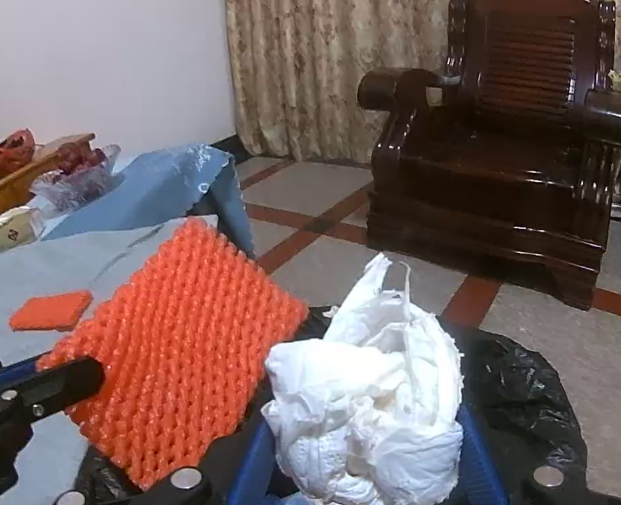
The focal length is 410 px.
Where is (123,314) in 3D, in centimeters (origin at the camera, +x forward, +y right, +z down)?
(18.4, -9.2, 2.8)

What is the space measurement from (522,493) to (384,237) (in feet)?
4.58

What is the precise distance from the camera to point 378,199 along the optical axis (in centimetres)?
137.5

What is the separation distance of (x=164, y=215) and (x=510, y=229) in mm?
934

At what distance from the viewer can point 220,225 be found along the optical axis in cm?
128.0

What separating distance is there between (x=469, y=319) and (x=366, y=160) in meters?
1.45

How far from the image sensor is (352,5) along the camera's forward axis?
1916 millimetres

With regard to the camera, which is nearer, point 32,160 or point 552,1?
point 552,1

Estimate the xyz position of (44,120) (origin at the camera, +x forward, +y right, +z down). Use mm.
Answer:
(1677, -1358, -690)

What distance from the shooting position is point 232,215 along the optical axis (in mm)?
1267

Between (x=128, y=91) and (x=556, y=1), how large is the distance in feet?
7.07

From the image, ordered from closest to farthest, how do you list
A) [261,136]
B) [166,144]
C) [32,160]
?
[32,160] < [166,144] < [261,136]

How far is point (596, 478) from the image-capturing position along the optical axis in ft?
1.90

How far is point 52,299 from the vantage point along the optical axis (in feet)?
1.58

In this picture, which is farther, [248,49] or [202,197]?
[248,49]

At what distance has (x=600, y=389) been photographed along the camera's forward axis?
2.513 feet

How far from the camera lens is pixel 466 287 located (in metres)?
1.21

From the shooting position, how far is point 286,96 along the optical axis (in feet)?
7.82

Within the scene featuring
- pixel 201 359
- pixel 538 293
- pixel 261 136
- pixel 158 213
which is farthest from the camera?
pixel 261 136

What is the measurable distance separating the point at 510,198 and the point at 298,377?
112.9cm

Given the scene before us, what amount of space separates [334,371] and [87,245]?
682 mm

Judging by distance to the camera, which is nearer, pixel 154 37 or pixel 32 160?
pixel 32 160

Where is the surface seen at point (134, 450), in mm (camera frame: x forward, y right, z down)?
(155, -81, 85)
